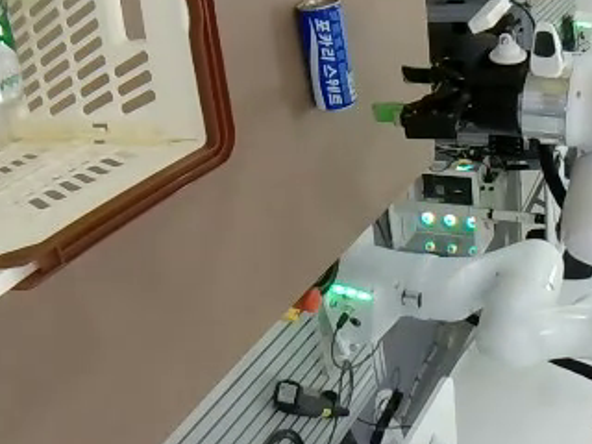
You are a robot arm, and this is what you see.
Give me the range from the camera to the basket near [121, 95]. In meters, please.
0.398m

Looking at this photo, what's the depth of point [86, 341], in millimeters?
560mm

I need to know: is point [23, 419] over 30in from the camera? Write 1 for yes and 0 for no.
0

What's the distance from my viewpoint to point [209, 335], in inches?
27.9in

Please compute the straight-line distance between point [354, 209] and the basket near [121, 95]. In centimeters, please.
59.8cm

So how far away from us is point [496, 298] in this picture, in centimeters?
102.5cm

